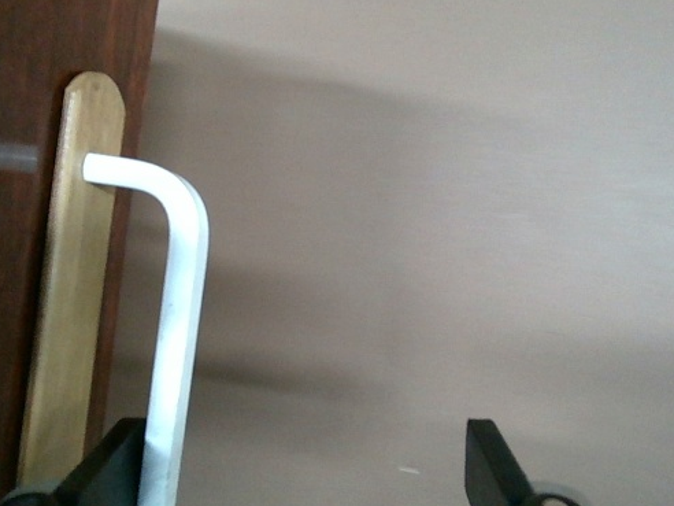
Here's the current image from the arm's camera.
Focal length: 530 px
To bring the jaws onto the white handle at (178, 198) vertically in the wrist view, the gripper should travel 77 mm up.
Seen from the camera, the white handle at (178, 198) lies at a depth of 133 mm.
